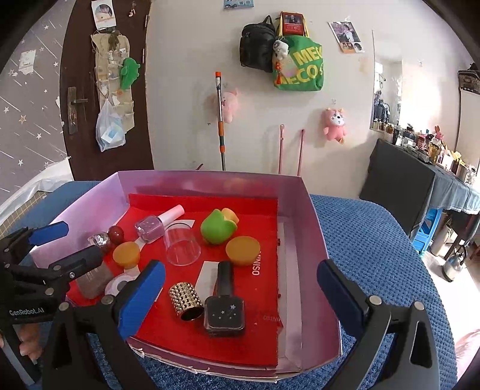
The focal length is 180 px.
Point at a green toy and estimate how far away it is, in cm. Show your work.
Pixel: (217, 228)
Edge pixels: (205, 239), (228, 217)
Size in the image = sqrt((228 - 205)**2 + (239 - 217)**2) = 32 px
Physical size ~ 3.9 cm
Depth = focal length * physical size / size in the image = 180 * 3.9 / 32 = 21.9 cm
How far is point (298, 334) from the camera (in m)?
0.131
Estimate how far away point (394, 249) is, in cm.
20.7
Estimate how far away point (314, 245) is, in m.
0.154
